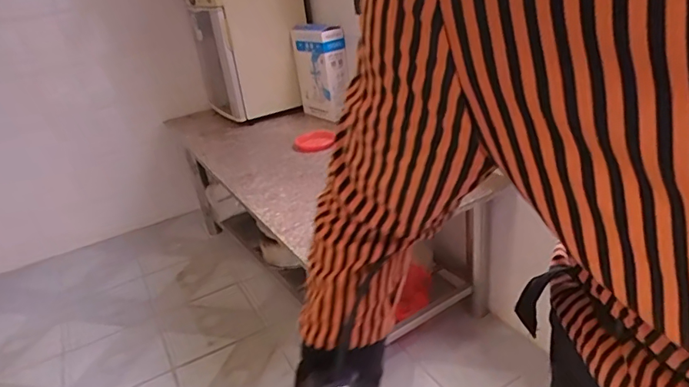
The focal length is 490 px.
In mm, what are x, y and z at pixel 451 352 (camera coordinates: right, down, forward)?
(323, 481, 1465)

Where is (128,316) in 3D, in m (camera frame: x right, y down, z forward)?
(-0.890, 0.509, 2.005)

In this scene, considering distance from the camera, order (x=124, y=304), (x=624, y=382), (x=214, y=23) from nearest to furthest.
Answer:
(x=624, y=382) < (x=124, y=304) < (x=214, y=23)

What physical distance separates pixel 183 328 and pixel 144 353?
158 mm

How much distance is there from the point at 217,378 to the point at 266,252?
0.515 meters

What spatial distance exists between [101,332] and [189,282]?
1.226 ft

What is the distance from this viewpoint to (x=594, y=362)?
1.065 ft

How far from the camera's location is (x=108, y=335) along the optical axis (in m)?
1.793

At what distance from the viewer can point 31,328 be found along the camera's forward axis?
1.857m

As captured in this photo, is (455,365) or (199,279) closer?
(455,365)

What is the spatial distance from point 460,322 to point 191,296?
1.067m

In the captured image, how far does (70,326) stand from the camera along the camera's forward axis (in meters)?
1.885

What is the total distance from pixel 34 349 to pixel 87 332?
17.7 centimetres

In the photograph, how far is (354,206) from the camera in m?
0.324

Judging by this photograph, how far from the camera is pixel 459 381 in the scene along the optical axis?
1.366 metres

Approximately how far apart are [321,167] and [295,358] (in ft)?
2.099

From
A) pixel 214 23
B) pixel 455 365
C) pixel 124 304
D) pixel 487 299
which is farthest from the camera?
pixel 214 23

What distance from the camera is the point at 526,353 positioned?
56.07 inches

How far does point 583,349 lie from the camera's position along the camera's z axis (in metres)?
0.334

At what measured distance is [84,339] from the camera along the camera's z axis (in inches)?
71.18

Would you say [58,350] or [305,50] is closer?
[58,350]

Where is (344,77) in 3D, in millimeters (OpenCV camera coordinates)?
(-2, -505, 2120)

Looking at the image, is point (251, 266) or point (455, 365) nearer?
point (455, 365)
